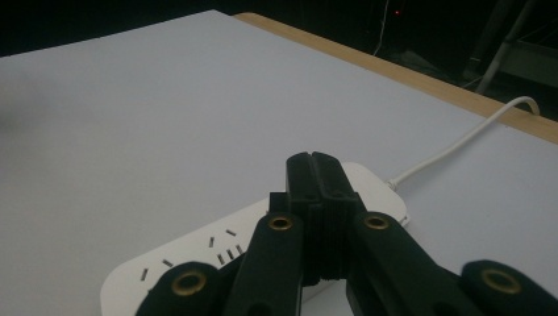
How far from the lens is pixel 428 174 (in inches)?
11.03

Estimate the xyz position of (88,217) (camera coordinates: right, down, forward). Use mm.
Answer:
(-154, 49, 231)

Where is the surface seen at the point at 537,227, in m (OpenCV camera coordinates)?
(0.218, 0.058, 0.239)

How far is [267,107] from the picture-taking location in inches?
14.21

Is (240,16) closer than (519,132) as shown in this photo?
No

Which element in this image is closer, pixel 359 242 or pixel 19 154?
pixel 359 242

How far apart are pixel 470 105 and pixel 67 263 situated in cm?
46.6

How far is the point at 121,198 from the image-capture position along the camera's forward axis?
247mm

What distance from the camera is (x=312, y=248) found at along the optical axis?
0.078 meters

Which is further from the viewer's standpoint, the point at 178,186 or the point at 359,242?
the point at 178,186

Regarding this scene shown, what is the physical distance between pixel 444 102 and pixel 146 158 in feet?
1.224

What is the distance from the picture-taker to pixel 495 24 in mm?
1182

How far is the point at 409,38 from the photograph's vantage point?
1509 mm

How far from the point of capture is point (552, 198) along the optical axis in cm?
26.3

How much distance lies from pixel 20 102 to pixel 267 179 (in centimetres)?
33.2

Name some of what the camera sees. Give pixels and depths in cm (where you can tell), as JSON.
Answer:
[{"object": "cord", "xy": [461, 141]}, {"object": "power strip", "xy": [194, 250], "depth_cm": 17.9}]

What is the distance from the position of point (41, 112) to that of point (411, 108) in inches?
17.83

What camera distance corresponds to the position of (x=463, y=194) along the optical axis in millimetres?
262
